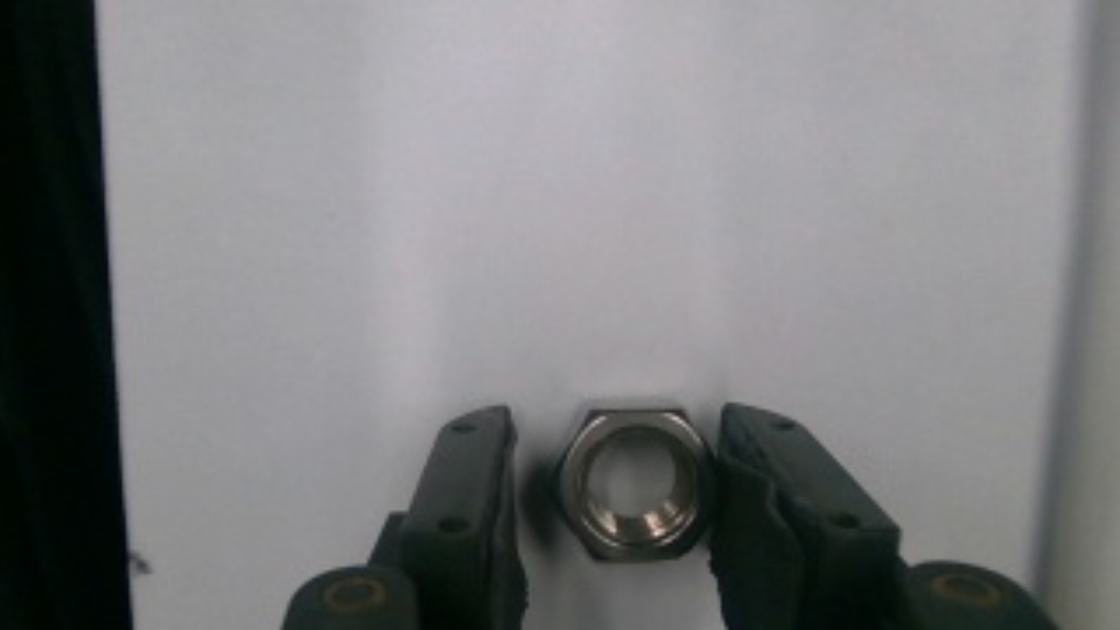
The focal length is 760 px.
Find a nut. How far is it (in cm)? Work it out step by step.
Pixel: (652, 533)
Edge pixels: (558, 483), (712, 483)
Span in the image = 712 - 558 = 154 px
Real span ≈ 1.8 cm
Depth = focal length * real span / span in the image = 760 * 1.8 / 154 = 8.9 cm
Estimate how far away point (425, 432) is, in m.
0.110
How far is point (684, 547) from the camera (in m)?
0.088
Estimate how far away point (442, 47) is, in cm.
10.2
